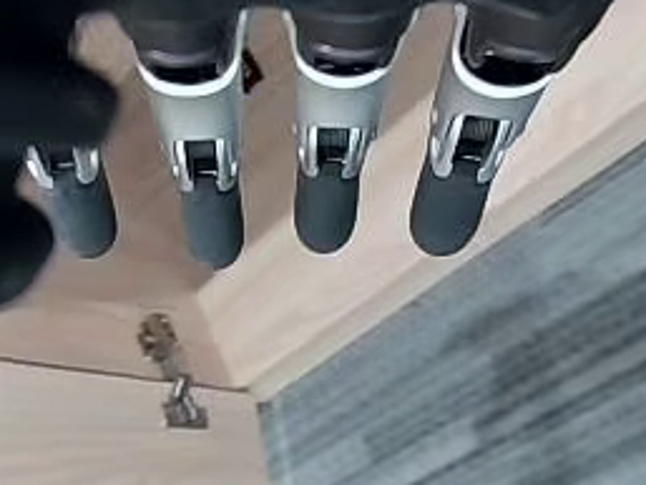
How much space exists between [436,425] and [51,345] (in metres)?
0.348

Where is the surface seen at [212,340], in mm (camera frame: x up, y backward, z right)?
(-90, -746, -102)

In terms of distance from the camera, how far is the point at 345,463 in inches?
29.15

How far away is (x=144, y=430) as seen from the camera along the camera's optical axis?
602mm

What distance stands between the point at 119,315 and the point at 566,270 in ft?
1.187

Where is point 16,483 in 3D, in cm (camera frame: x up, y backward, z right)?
(-15.0, -46.6, -19.4)

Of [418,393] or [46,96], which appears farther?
[418,393]

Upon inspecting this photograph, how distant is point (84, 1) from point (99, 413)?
0.543 metres

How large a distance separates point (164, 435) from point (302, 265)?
0.658 ft

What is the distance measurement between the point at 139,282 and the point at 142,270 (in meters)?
0.012

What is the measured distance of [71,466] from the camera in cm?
51.7

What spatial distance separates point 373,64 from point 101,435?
18.87 inches

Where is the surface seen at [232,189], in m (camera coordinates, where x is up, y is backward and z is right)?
(0.010, -0.166, -0.018)

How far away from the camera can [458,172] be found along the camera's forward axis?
16.9 centimetres

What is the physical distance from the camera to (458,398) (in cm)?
70.8

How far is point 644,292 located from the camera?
665 millimetres

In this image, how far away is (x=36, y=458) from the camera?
19.30 inches

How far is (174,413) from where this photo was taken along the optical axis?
2.114 feet

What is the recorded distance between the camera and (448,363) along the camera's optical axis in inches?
28.24
